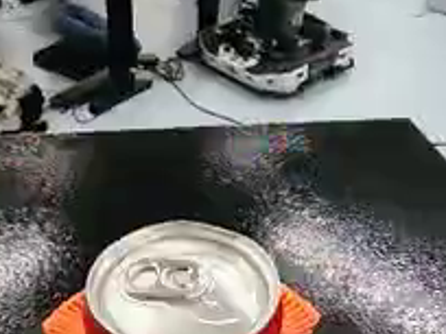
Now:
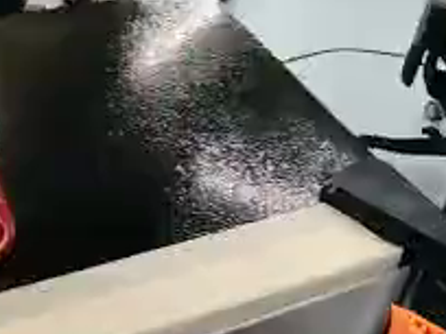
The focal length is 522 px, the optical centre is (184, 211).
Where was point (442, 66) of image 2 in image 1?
out of view
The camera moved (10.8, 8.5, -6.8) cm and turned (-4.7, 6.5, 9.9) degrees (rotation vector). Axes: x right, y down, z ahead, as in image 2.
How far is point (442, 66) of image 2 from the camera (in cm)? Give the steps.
Same point in image 1: out of view, so can't triangulate
Estimated depth ≈ 122.5 cm
